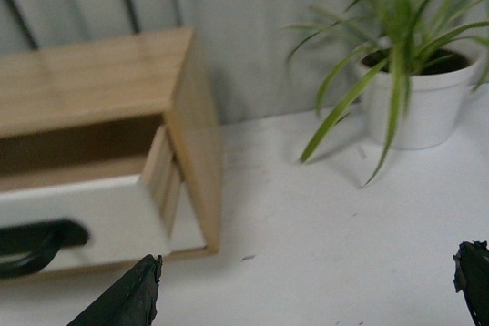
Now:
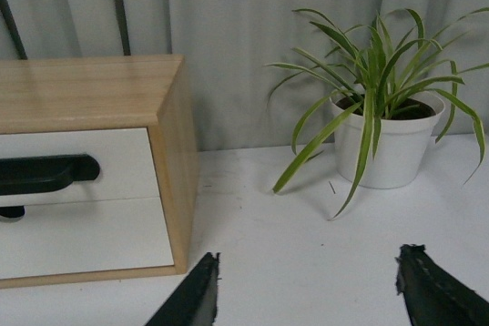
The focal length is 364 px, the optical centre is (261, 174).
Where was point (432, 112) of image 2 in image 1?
[468, 62]
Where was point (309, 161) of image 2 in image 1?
[335, 125]
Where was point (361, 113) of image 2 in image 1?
[388, 70]
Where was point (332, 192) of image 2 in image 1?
[362, 157]
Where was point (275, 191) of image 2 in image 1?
[302, 161]
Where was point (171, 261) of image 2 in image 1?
[202, 243]
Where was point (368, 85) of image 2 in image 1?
[394, 39]
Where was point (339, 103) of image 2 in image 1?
[364, 60]
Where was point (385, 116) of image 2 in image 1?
[415, 70]
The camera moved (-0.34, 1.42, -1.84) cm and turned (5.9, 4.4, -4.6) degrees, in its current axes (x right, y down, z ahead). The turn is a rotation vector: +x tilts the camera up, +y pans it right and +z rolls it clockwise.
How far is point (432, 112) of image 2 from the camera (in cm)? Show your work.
Match in image 1: (468, 62)
Lens distortion: small
Without the rotation = (468, 62) rotated by (-5.9, -4.4, 4.6) degrees = (435, 120)
Parallax in y = 120 − 112 = 8 px, too small to triangulate
Depth by eye ≈ 59.4 cm
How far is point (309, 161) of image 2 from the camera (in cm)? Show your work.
Match in image 1: (335, 125)
Lens distortion: small
Without the rotation = (335, 125) rotated by (-5.9, -4.4, 4.6) degrees = (308, 168)
Parallax in y = 168 − 161 = 7 px, too small to triangulate
Depth by eye ≈ 71.3 cm
